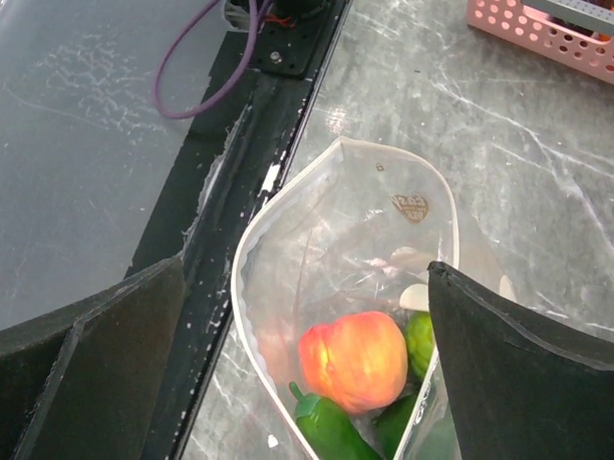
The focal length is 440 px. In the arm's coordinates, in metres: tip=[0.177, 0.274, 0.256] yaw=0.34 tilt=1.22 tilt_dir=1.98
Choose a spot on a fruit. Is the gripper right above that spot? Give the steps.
Fruit: at (354, 360)
Spot straight below the gripper: (357, 324)
Error right in the picture ~ -0.002 m
Error up in the picture ~ -0.024 m
Picture right, in the arm's axes = (cos(yaw), sin(yaw)) = (cos(0.34), sin(0.34)) = (0.943, 0.333)
Picture up, in the arm's axes = (-sin(yaw), cos(yaw)) = (-0.333, 0.943)
Move = error right * picture right + error up * picture up = -0.002 * (0.943, 0.333) + (-0.024) * (-0.333, 0.943) = (0.006, -0.023) m
Target = tip + move = (0.177, 0.274) + (0.006, -0.023) = (0.183, 0.251) m
Length of the move = sqrt(0.006**2 + (-0.023)**2) = 0.024 m
Lined up (within 0.02 m)? 0.024 >= 0.02, so no
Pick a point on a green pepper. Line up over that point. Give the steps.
Green pepper: at (327, 430)
Spot straight below the gripper: (357, 324)
Error right in the picture ~ -0.020 m
Error up in the picture ~ -0.066 m
Picture right, in the arm's axes = (cos(yaw), sin(yaw)) = (cos(0.34), sin(0.34)) = (0.943, 0.333)
Picture up, in the arm's axes = (-sin(yaw), cos(yaw)) = (-0.333, 0.943)
Move = error right * picture right + error up * picture up = -0.020 * (0.943, 0.333) + (-0.066) * (-0.333, 0.943) = (0.003, -0.069) m
Target = tip + move = (0.177, 0.274) + (0.003, -0.069) = (0.180, 0.205) m
Length of the move = sqrt(0.003**2 + (-0.069)**2) = 0.069 m
Lined up before moving (within 0.02 m)? 0.069 >= 0.02, so no
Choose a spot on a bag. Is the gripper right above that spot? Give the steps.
Bag: at (347, 230)
Spot straight below the gripper: (357, 324)
Error right in the picture ~ -0.017 m
Error up in the picture ~ 0.097 m
Picture right, in the arm's axes = (cos(yaw), sin(yaw)) = (cos(0.34), sin(0.34)) = (0.943, 0.333)
Picture up, in the arm's axes = (-sin(yaw), cos(yaw)) = (-0.333, 0.943)
Move = error right * picture right + error up * picture up = -0.017 * (0.943, 0.333) + 0.097 * (-0.333, 0.943) = (-0.048, 0.086) m
Target = tip + move = (0.177, 0.274) + (-0.048, 0.086) = (0.129, 0.360) m
Length of the move = sqrt((-0.048)**2 + 0.086**2) = 0.098 m
Lined up (within 0.02 m)? 0.098 >= 0.02, so no
